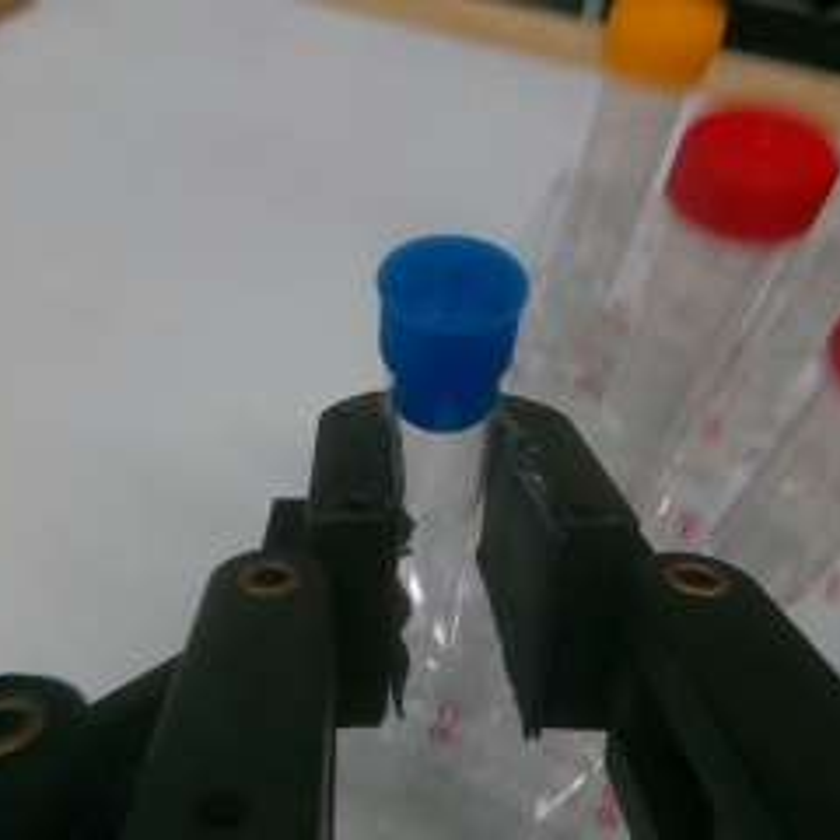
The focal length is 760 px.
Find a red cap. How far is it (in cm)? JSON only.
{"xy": [754, 173], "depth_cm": 9.7}
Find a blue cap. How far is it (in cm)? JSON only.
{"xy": [453, 281], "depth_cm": 6.9}
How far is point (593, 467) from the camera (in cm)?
8.6
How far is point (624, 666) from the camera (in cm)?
7.7
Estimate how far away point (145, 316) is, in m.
0.257
